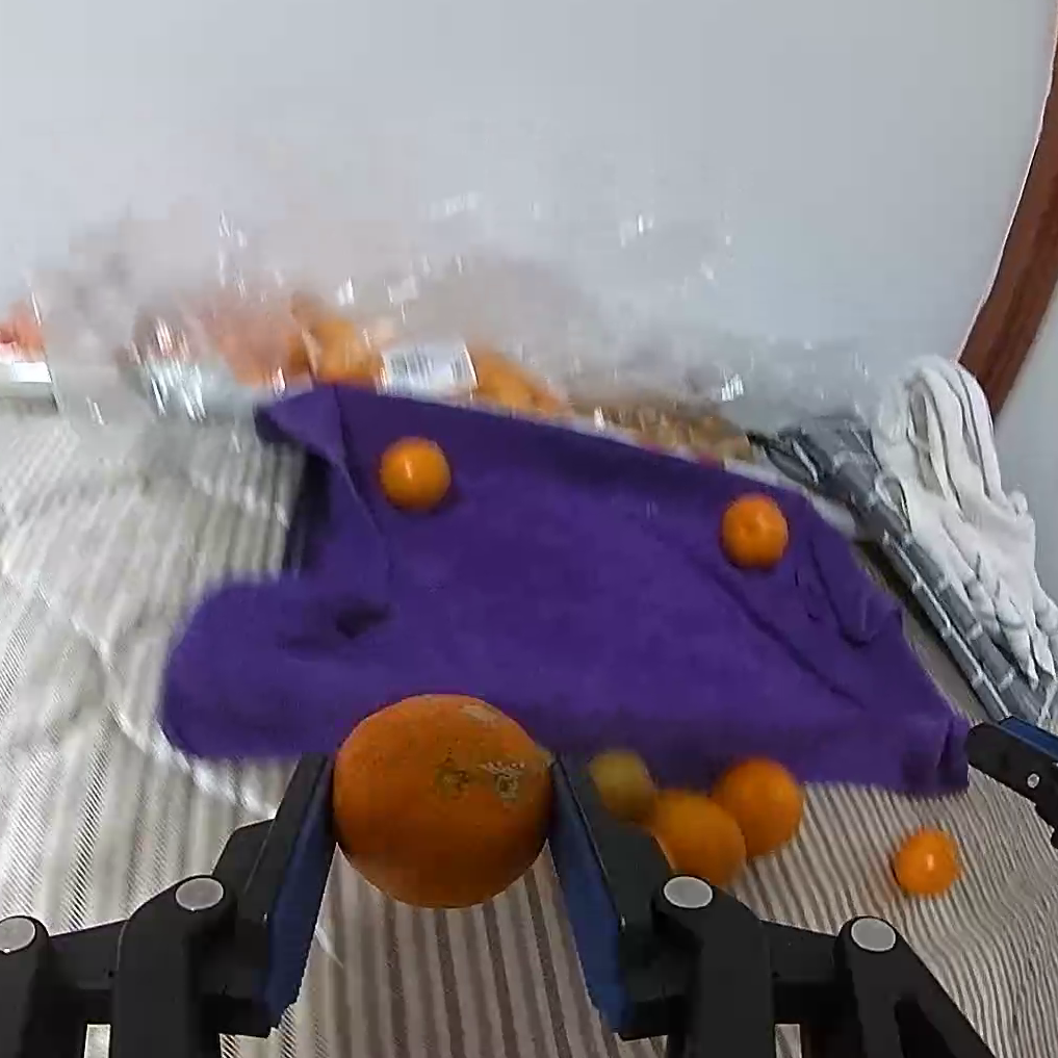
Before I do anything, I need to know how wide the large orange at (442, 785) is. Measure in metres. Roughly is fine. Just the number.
0.04
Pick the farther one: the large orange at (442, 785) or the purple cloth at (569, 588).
purple cloth
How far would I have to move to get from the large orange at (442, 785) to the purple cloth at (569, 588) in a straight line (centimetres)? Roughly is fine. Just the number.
21
